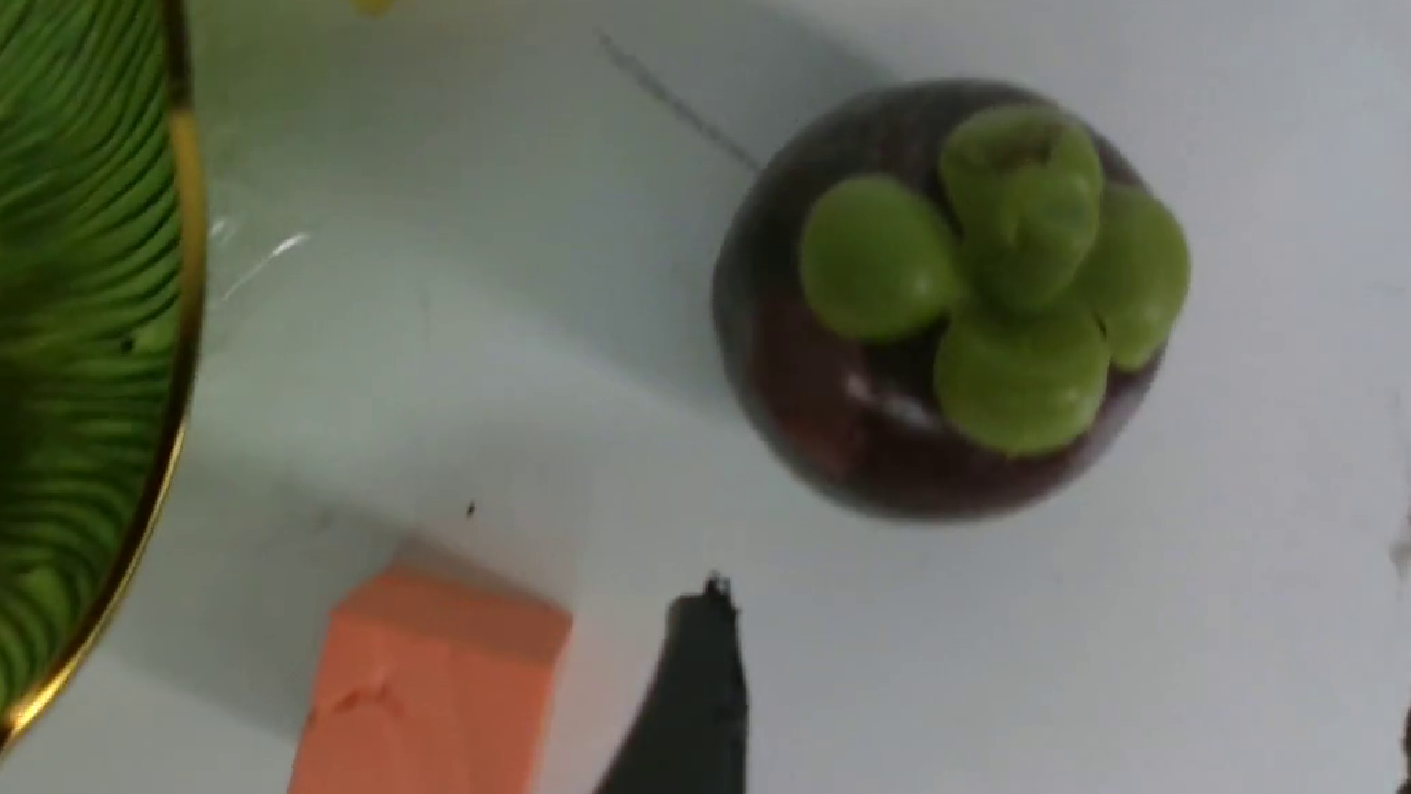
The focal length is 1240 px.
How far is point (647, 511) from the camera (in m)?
0.22
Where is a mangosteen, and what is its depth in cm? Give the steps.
Location: (926, 311)
Edges: (808, 478), (1078, 118)
Size in pixels = √((1078 − 808)² + (478 − 118)²) = 450 px
Actual size ≈ 6.1 cm
Distance from the camera = focal length × actual size / size in pixels = 1240 × 6.1 / 450 = 16.8 cm
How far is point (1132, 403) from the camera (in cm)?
17.1
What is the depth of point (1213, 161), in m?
0.21
